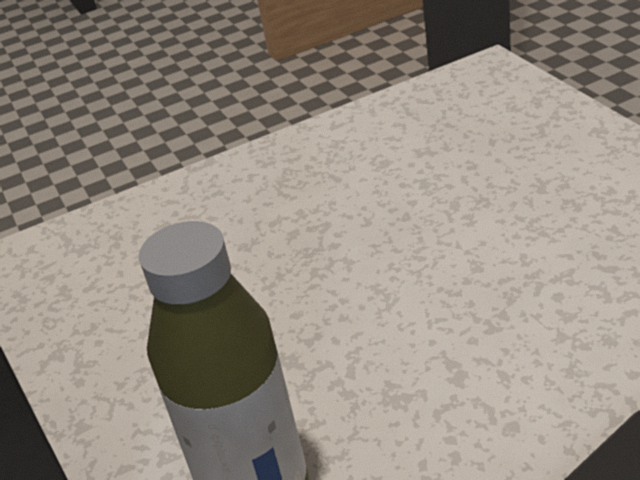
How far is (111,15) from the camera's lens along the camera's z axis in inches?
109.70

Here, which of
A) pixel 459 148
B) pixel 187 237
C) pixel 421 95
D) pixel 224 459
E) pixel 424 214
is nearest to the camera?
pixel 187 237

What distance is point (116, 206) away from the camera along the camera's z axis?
60.6cm

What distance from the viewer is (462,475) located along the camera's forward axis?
15.72 inches

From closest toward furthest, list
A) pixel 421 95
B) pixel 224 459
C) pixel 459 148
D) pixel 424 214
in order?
pixel 224 459, pixel 424 214, pixel 459 148, pixel 421 95

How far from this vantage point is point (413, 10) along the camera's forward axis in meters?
2.487

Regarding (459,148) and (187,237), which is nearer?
(187,237)

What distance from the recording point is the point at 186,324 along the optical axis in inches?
12.70

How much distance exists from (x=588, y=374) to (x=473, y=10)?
1.431m

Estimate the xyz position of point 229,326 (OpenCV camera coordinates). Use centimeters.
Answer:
(-3.2, 3.0, 32.7)

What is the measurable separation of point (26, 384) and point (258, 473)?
0.179m

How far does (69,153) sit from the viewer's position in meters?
2.168

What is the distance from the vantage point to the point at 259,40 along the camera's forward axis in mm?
2494

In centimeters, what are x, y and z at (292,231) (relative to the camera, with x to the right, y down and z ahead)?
(-1.6, -0.5, 55.6)

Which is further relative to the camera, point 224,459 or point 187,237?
point 224,459

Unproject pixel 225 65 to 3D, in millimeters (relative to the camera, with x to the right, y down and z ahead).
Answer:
(-245, -452, 2407)

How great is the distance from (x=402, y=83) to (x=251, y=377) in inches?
15.26

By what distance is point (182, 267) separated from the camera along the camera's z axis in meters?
0.312

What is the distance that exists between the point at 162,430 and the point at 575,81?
5.949 ft

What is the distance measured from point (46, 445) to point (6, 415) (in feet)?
0.098

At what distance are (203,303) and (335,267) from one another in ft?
0.681

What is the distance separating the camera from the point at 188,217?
0.584 meters

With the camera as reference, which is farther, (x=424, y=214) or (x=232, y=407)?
(x=424, y=214)
